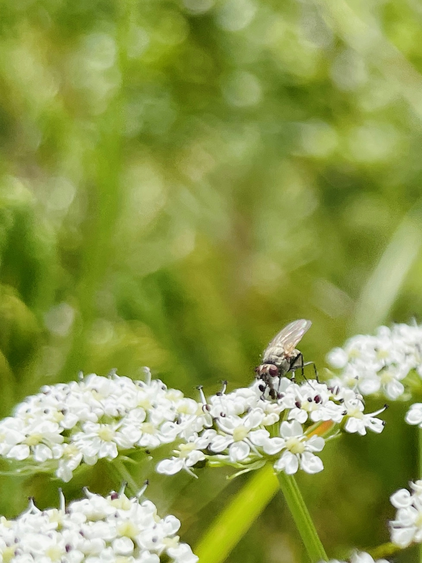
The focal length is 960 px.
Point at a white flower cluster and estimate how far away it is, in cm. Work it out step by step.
Location: (272, 426)
Edge pixels: (158, 463), (383, 409)
Size in pixels = √((383 - 158)² + (463 - 409)²) = 231 px
True size ≈ 1.5 cm
Distance = focal length · true size / size in pixels = 960 · 1.5 / 231 = 6.2 cm
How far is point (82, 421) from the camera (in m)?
0.067
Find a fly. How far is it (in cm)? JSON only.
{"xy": [282, 355], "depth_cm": 7.3}
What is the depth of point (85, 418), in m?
0.066
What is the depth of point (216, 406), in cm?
6.4
